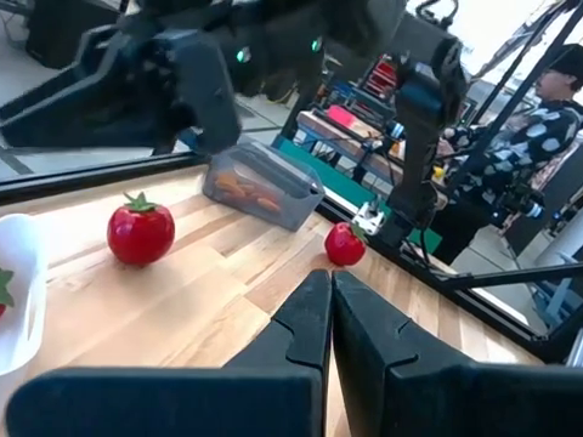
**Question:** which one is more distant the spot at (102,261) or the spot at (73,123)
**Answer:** the spot at (102,261)

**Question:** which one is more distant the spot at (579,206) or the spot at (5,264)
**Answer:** the spot at (579,206)

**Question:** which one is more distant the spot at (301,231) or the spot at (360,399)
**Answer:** the spot at (301,231)

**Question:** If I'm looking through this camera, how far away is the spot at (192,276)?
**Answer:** 44.6 cm

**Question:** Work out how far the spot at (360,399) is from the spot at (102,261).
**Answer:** 38.2 cm

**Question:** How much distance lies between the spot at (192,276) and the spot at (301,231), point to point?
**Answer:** 28.1 cm

